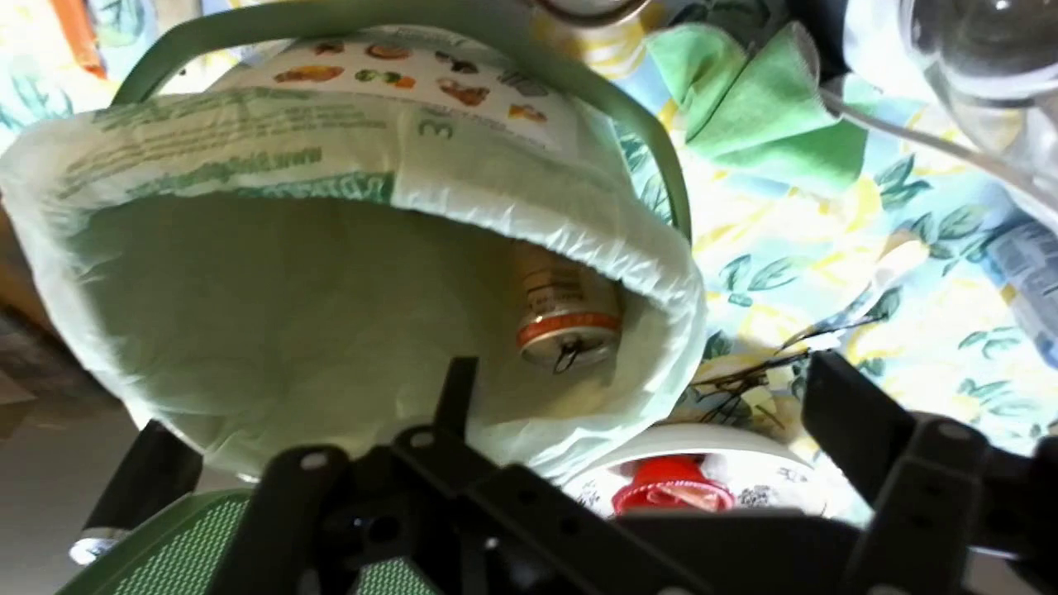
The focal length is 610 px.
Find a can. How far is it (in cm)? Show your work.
Location: (571, 319)
Endpoints: (525, 307), (618, 305)
Span in pixels = sqrt((618 - 525)**2 + (307 - 305)**2) = 93 px
Actual span ~ 4.7 cm
Distance from the camera = focal length * actual span / span in pixels = 610 * 4.7 / 93 = 30.8 cm
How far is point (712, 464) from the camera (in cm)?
72.2
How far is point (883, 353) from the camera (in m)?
0.603
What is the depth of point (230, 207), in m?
0.344
